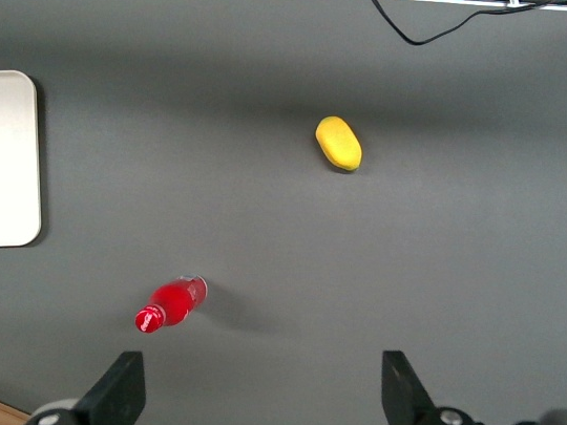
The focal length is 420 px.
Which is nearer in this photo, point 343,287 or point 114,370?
point 114,370

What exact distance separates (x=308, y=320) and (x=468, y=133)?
371mm

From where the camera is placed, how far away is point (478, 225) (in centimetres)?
62.7

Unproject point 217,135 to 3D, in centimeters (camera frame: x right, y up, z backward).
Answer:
(-9.9, 11.6, -63.0)

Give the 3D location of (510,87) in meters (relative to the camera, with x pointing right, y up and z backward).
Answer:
(0.337, 0.186, -0.622)

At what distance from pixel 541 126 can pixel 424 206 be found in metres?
0.21

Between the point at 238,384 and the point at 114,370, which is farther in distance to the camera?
the point at 238,384

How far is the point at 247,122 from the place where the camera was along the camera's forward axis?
24.72 inches

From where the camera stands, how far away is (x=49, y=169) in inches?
25.18

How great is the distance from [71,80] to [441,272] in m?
0.63

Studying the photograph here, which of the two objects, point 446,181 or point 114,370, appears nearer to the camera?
point 114,370

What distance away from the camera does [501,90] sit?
2.042 ft

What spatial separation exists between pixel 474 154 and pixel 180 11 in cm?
48.8

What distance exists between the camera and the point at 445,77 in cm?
62.4

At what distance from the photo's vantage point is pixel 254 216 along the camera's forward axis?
63.3 cm

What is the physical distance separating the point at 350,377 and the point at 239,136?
1.336 feet

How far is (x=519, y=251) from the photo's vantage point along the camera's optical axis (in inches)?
24.72

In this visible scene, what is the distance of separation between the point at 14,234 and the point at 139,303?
0.21m

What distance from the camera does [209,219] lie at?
0.64 m

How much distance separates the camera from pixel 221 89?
628 millimetres

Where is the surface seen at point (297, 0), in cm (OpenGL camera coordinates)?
(2.1, 31.5, -62.3)
